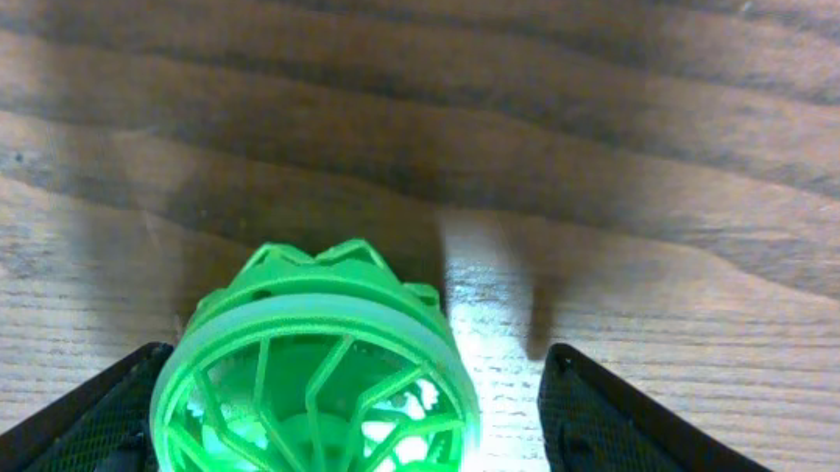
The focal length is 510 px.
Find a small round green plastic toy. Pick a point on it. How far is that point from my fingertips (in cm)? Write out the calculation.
Where the fingertips would meet: at (345, 371), depth ~ 9.5 cm
Small round green plastic toy: at (317, 383), depth ~ 7.1 cm
Forward = object depth - fingertip depth = 7.1 - 9.5 = -2.4 cm
Right of the fingertips ~ -0.4 cm
Down from the fingertips ~ -0.7 cm
Distance = sqrt(forward**2 + right**2 + down**2) = sqrt((-2.4)**2 + (-0.4)**2 + (-0.7)**2) = 2.5 cm
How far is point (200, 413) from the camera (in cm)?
7.5
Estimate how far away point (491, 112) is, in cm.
8.4
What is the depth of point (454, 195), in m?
0.089
